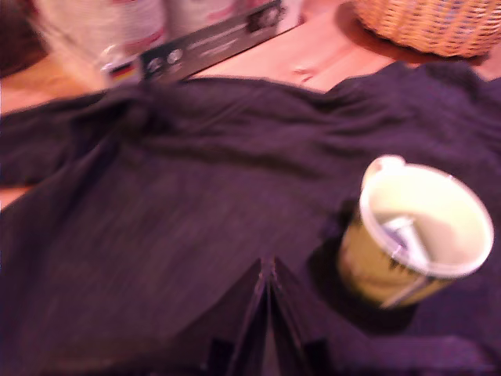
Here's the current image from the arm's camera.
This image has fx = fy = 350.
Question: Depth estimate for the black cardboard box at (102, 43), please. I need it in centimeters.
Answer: About 33.9cm from the camera.

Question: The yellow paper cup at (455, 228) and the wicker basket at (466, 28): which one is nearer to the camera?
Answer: It's the yellow paper cup.

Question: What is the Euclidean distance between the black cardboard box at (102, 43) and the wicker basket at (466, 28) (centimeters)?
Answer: Best guess: 43.7cm.

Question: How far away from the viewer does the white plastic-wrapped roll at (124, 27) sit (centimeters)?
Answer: Estimated at 33.7cm.

